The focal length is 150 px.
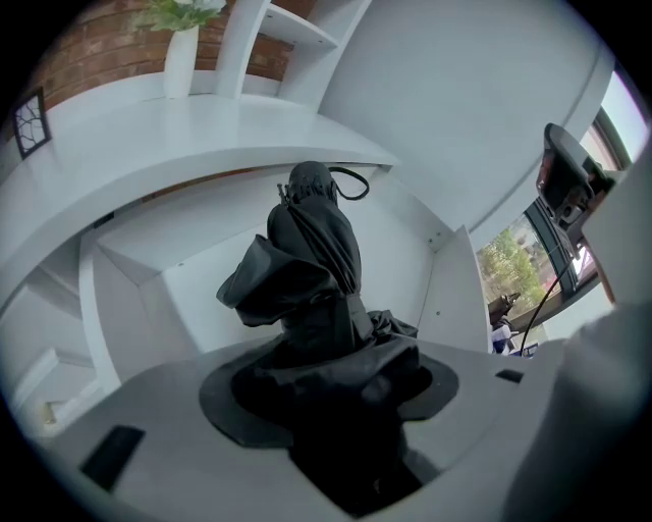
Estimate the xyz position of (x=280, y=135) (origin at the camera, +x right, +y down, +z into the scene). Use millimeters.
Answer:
(-44, -116, 116)

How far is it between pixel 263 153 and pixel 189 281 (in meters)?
0.149

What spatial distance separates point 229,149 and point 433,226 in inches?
18.29

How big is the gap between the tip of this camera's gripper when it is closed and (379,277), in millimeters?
162

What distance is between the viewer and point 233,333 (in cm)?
12.9

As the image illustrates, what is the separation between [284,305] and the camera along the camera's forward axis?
0.296 feet

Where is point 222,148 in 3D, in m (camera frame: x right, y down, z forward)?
(-0.063, -0.067, 0.069)

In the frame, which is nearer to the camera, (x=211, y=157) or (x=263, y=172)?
(x=211, y=157)

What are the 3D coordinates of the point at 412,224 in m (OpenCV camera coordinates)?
(0.241, -0.102, 0.404)

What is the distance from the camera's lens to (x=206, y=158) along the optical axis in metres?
0.064

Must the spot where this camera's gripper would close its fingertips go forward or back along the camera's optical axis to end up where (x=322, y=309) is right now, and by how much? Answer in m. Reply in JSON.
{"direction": "back", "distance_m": 0.020}

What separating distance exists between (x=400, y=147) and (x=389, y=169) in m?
0.369

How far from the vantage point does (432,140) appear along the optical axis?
0.483m

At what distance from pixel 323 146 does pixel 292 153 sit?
0.045m

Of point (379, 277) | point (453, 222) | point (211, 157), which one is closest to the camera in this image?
point (211, 157)

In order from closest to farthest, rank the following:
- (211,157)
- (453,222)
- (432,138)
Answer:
(211,157) < (432,138) < (453,222)

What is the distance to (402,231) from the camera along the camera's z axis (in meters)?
0.379

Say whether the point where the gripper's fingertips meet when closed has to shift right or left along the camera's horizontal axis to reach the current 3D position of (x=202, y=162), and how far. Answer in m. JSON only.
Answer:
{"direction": "left", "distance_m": 0.079}

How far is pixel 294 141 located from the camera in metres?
0.115

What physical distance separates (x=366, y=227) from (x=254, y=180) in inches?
9.22

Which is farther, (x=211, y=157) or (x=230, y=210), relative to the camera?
(x=230, y=210)

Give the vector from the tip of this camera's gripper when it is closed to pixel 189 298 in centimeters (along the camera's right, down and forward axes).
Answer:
(-15.0, -1.4, 1.5)

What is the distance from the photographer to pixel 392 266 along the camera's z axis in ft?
0.922

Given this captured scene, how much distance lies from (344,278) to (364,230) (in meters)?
0.230

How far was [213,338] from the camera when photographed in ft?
0.386

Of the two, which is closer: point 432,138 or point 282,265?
point 282,265

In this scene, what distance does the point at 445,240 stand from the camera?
0.368 metres
